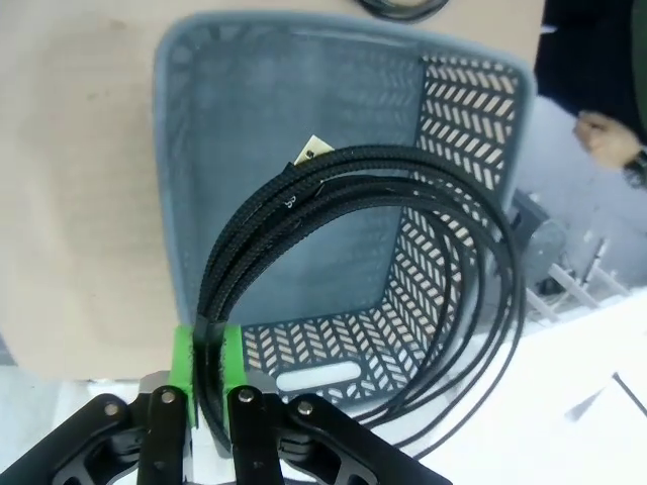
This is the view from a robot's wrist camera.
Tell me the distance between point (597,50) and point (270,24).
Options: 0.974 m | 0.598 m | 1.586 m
0.598 m
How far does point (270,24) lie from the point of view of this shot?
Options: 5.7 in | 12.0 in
5.7 in
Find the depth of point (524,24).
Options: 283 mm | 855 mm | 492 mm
283 mm
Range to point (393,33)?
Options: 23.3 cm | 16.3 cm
16.3 cm
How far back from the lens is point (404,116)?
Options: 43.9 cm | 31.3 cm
31.3 cm
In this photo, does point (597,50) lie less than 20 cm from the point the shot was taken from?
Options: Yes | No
No
